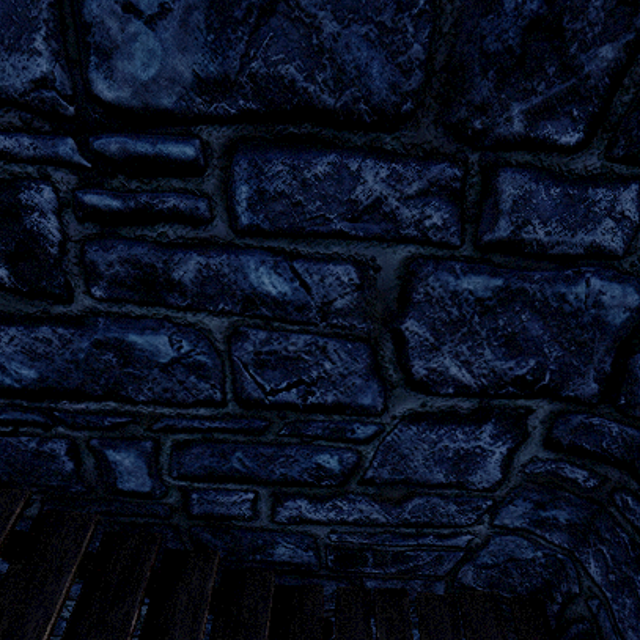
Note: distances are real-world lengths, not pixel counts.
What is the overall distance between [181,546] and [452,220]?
291 cm

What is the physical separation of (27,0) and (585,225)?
2.08m

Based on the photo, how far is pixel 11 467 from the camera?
309cm

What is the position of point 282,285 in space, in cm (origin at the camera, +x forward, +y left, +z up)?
(217, 16, 16)

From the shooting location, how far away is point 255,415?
2.72m

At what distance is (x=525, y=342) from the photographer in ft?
7.58

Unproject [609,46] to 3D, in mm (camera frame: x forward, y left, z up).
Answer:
(1506, -936, 886)

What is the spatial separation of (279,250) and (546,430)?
5.80 ft

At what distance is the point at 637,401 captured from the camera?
2436mm

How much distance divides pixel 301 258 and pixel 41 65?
3.61 feet

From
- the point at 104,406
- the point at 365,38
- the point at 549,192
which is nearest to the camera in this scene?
the point at 365,38

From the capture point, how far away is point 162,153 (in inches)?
71.9

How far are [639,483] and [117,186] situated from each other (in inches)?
115

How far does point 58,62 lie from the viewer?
5.41ft

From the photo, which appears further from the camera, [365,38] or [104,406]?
[104,406]

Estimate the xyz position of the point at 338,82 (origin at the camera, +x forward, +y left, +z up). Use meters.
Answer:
(1.63, -0.07, 0.80)

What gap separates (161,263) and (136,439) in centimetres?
120

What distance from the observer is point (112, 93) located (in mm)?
1702

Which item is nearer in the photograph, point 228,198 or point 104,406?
point 228,198

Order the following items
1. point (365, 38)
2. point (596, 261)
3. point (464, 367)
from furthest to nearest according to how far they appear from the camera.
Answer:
point (464, 367)
point (596, 261)
point (365, 38)

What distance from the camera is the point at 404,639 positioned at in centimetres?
337

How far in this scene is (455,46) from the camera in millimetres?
1538

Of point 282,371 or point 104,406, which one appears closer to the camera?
point 282,371
